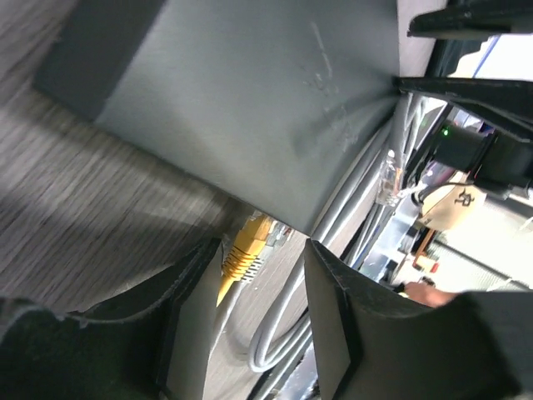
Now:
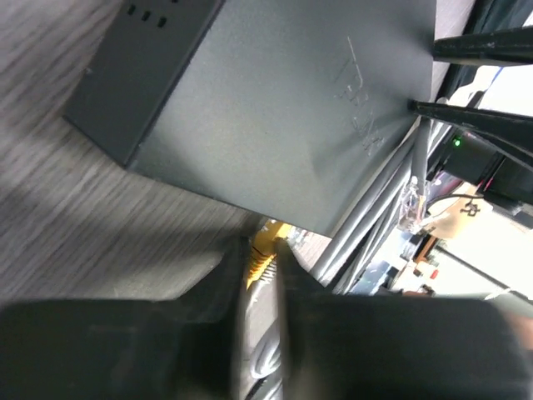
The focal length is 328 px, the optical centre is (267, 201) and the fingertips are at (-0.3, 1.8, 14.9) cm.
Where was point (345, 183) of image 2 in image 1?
[325, 168]
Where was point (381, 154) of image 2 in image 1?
[358, 145]
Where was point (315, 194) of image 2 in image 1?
[295, 177]
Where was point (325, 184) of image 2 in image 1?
[305, 163]
